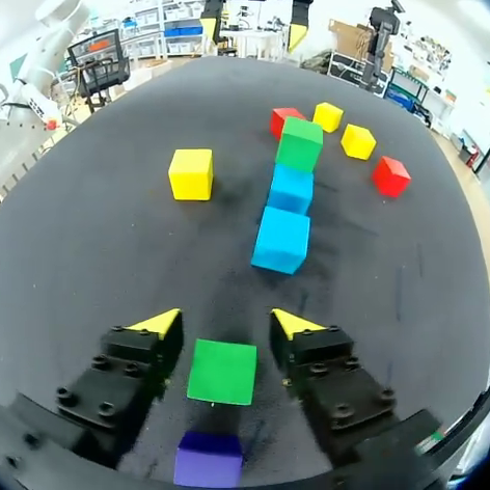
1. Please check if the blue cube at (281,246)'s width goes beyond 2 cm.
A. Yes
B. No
A.
